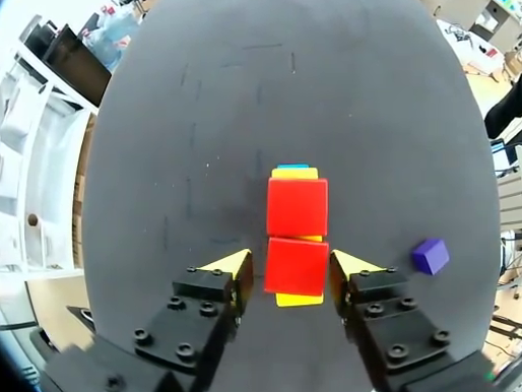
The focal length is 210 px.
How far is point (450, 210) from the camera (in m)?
0.224
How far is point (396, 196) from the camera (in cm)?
22.9
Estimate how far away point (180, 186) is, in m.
0.229
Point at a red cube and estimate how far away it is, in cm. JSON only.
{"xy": [297, 202], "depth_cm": 10.8}
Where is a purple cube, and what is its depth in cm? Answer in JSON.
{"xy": [430, 256], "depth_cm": 18.3}
